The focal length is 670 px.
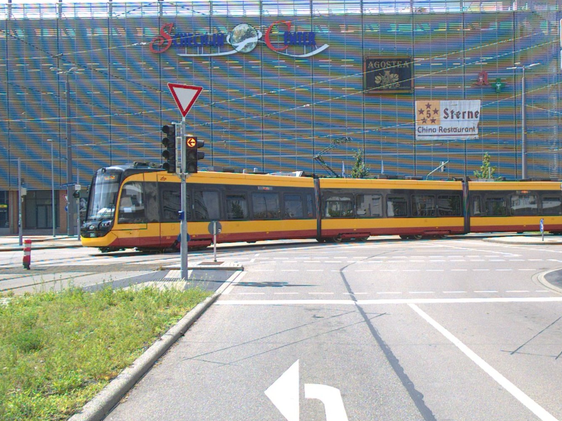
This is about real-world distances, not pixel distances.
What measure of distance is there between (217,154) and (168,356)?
65496mm

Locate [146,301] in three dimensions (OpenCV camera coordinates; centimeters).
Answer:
(-199, 129, 1019)

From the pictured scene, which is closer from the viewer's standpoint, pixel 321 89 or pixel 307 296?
pixel 307 296

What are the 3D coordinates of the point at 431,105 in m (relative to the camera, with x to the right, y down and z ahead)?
(15.95, -10.60, 70.62)

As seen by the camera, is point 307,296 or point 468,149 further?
point 468,149

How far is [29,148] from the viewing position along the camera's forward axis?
73689 mm

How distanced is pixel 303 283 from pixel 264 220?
1692cm

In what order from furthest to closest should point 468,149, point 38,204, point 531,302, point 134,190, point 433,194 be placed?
point 38,204, point 468,149, point 433,194, point 134,190, point 531,302

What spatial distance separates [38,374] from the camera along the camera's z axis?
18.7 feet

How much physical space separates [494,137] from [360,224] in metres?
38.8

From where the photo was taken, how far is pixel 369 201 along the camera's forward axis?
39870 millimetres

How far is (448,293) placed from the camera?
13635 mm

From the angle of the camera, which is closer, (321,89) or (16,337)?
(16,337)

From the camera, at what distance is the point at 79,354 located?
6926 millimetres

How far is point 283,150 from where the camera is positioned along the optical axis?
71.8 meters

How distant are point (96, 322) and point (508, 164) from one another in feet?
219

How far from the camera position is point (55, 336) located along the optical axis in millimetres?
8130

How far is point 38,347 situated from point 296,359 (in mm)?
2717

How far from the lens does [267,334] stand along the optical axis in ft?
29.2

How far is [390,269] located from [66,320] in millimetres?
11269

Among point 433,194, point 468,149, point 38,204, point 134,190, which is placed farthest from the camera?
point 38,204

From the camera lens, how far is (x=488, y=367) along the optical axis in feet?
22.1

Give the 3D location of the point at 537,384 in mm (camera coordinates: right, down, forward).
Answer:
(2409, 1558, 6181)
